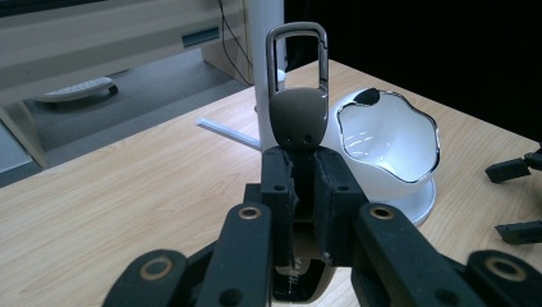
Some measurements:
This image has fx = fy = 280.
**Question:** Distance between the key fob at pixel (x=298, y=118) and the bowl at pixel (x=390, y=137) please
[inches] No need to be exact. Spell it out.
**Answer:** twelve inches

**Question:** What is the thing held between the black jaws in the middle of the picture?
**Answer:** It is a grey metal key-ring clip.

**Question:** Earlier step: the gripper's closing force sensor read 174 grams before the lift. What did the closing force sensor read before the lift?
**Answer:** 174 grams

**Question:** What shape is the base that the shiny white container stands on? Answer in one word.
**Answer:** Round

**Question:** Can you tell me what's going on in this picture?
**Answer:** A black robotic gripper is holding a grey metal key-ring clip above a light wooden table with a glossy white container on it.

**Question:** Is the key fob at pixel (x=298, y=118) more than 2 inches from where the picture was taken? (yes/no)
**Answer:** yes

